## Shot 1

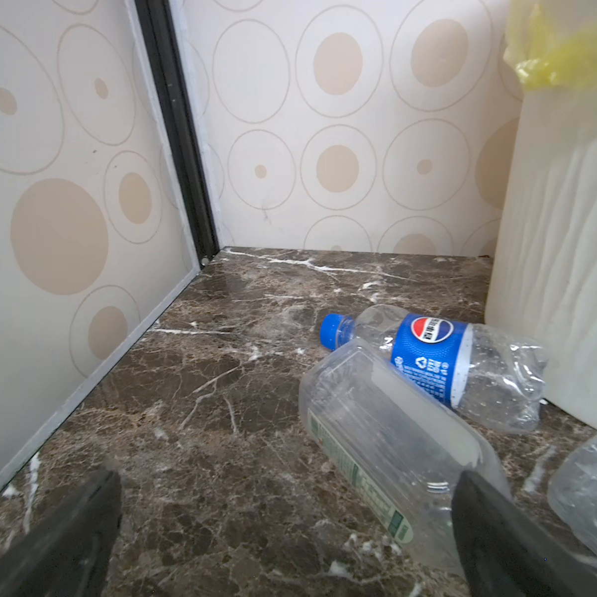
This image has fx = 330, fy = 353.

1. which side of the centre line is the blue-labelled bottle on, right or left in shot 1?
right
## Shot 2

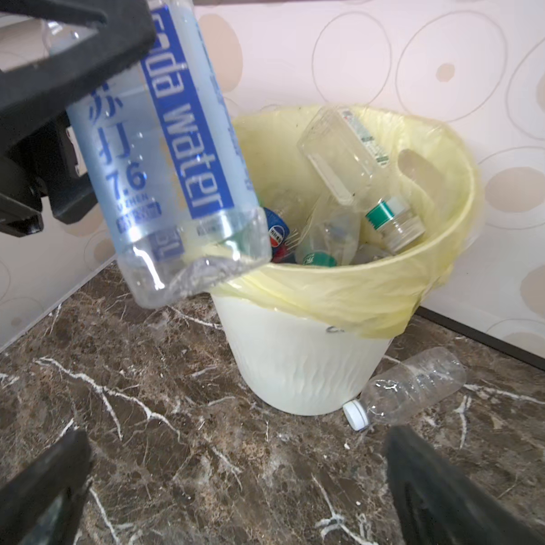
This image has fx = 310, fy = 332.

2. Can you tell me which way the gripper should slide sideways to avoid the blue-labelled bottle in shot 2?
right
